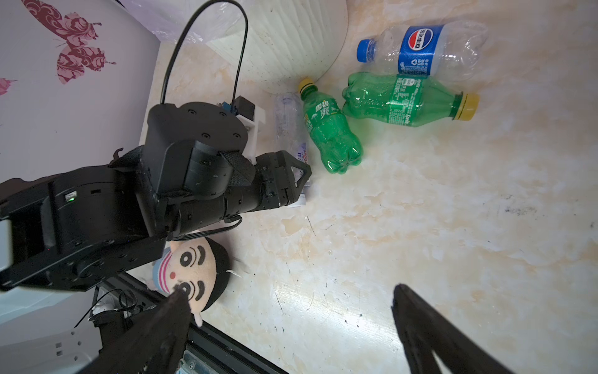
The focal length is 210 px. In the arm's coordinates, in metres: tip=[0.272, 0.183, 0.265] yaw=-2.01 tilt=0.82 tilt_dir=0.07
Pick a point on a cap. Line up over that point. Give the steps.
Cap: pixel (470, 102)
Going straight down, the gripper lands at: (366, 248)
Offset right in the image ≈ 0.136 m
Offset up in the image ≈ 0.162 m
Image right, in the arm's axes = (cos(yaw), sin(yaw)) = (cos(-2.01), sin(-2.01)) = (-0.425, -0.905)
Image up, in the arm's axes = (-sin(yaw), cos(yaw)) = (0.905, -0.425)
Move = offset right * image right + offset up * image up = 0.136 * (-0.425, -0.905) + 0.162 * (0.905, -0.425) = (0.089, -0.192) m
New position = tip + move = (0.272, 0.183) + (0.089, -0.192) = (0.361, -0.009) m
Length of the move = sqrt(0.089^2 + (-0.192)^2) = 0.212 m
Already lined up (within 0.02 m)? 0.212 >= 0.02, so no
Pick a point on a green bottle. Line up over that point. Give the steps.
Green bottle: pixel (408, 100)
Going straight down, the gripper lands at: (366, 248)
Offset right in the image ≈ 0.073 m
Offset up in the image ≈ 0.174 m
Image right, in the arm's axes = (cos(yaw), sin(yaw)) = (cos(-2.01), sin(-2.01)) = (-0.425, -0.905)
Image up, in the arm's axes = (-sin(yaw), cos(yaw)) = (0.905, -0.425)
Move = offset right * image right + offset up * image up = 0.073 * (-0.425, -0.905) + 0.174 * (0.905, -0.425) = (0.126, -0.140) m
New position = tip + move = (0.272, 0.183) + (0.126, -0.140) = (0.398, 0.043) m
Length of the move = sqrt(0.126^2 + (-0.140)^2) = 0.188 m
Already lined up (within 0.02 m)? 0.188 >= 0.02, so no
